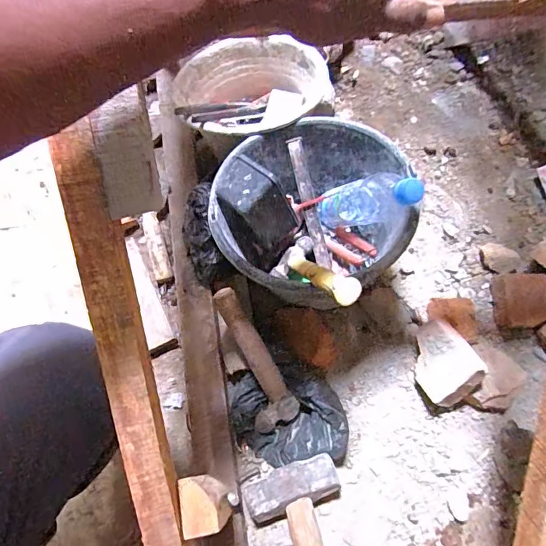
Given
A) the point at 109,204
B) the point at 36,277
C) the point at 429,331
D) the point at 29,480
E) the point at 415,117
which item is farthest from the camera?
the point at 415,117

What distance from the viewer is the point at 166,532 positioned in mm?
387

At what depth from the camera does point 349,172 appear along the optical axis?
0.67m

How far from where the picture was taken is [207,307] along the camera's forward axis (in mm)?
686

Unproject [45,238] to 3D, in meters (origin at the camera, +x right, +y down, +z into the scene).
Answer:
(-0.417, -0.063, 0.777)

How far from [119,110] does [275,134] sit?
0.35 metres

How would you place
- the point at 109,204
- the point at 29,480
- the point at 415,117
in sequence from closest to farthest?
the point at 109,204, the point at 29,480, the point at 415,117

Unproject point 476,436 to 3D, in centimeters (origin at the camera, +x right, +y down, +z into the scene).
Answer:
(30.7, 24.8, 63.9)

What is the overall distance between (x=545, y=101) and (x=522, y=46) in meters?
0.14

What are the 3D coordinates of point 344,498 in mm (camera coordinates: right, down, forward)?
(102, 324, 610)

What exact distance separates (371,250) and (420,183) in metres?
0.14

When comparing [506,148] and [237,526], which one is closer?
[237,526]

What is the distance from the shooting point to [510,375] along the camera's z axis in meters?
0.62

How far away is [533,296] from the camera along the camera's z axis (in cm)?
66.6

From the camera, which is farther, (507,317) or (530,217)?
(530,217)

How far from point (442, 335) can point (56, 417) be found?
1.675ft

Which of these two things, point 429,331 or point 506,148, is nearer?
point 429,331

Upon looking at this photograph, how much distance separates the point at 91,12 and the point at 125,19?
0.055ft

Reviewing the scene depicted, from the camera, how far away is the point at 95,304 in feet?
1.10

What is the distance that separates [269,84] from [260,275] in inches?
16.29

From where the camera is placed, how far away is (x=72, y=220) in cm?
32.1

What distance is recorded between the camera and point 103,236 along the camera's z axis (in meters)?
0.33

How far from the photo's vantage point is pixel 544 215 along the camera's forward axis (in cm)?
76.0
